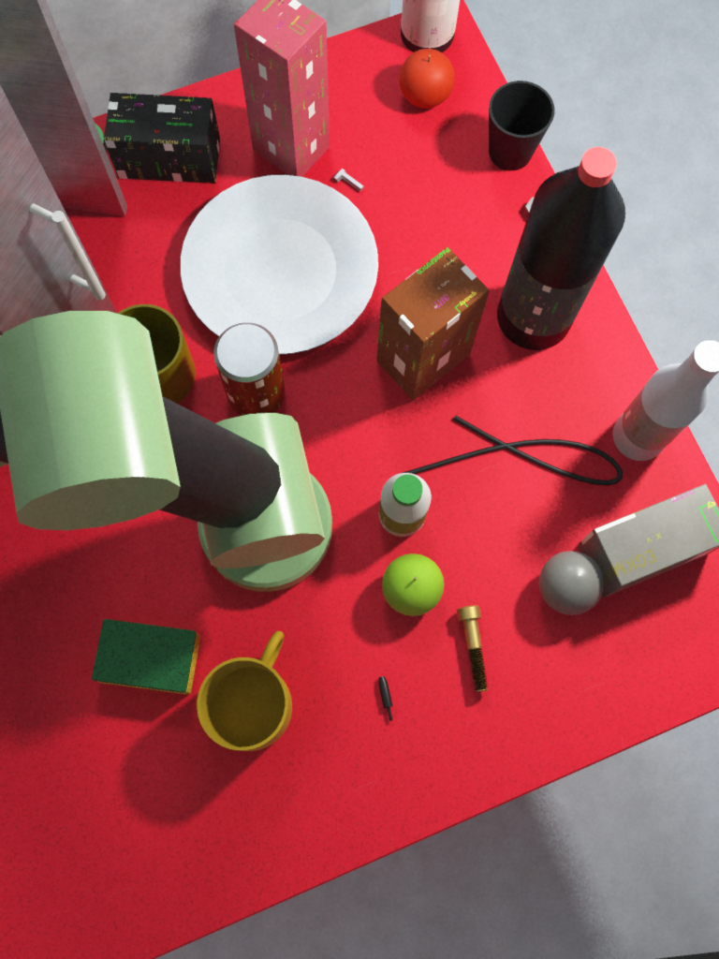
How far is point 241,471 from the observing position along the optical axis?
82.8cm

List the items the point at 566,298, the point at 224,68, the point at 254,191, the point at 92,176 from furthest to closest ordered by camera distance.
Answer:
the point at 224,68 > the point at 254,191 > the point at 92,176 > the point at 566,298

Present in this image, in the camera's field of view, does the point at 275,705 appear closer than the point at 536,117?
Yes

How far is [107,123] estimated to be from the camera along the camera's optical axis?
1.141 meters

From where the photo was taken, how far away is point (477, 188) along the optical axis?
121.3 cm

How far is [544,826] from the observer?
162.5 centimetres

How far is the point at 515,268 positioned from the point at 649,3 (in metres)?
1.341

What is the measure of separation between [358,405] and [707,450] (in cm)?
91.4

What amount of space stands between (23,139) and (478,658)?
2.144 ft

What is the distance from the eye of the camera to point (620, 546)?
101.7 cm

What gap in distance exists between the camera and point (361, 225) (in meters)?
1.176

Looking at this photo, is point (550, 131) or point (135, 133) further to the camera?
point (550, 131)

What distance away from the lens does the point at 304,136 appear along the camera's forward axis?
3.762 feet

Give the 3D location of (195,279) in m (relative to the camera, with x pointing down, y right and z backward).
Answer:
(-0.231, -0.190, -1.158)

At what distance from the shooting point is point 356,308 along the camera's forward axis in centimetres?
114.7

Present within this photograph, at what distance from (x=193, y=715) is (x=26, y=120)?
63.6cm

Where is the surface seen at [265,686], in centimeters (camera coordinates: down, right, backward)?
(21.7, -9.8, -104.7)
